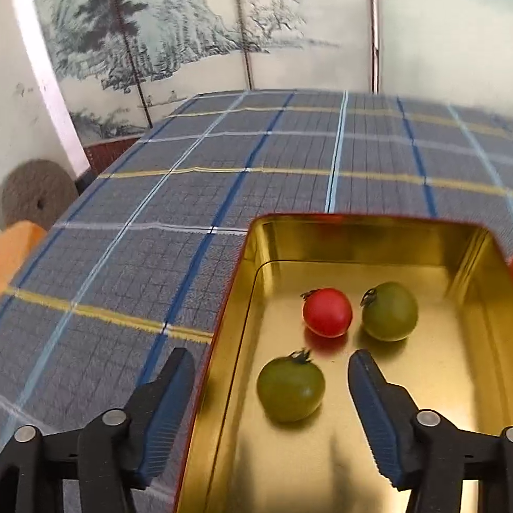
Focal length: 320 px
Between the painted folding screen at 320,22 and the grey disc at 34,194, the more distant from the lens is the grey disc.
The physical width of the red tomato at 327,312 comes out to 1.2 in.
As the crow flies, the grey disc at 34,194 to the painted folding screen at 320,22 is 54.7 in.
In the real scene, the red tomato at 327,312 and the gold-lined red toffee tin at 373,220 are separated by 2.8 in, point to point.
